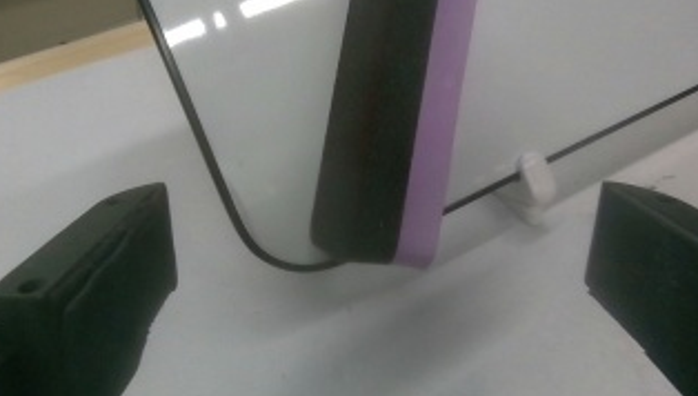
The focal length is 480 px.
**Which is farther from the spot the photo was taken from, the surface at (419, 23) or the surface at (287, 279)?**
I think the surface at (287, 279).

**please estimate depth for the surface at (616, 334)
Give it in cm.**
The depth is 18.9 cm.

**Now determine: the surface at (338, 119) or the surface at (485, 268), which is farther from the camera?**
The surface at (485, 268) is deeper.

